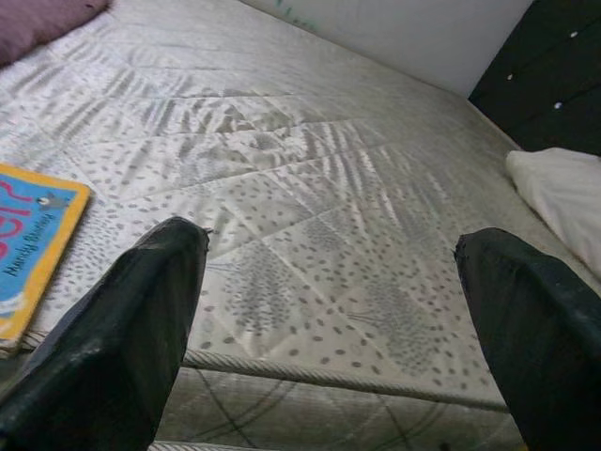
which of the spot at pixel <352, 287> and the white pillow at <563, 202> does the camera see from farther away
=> white pillow at <563, 202>
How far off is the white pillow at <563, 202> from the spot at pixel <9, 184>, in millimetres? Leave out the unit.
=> 885
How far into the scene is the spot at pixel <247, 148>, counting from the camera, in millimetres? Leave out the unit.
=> 519
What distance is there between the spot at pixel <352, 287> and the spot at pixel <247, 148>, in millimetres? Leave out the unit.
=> 248
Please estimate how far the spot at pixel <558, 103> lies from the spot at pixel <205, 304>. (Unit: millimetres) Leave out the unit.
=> 1292
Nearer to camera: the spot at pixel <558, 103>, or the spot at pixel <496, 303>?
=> spot at pixel <496, 303>
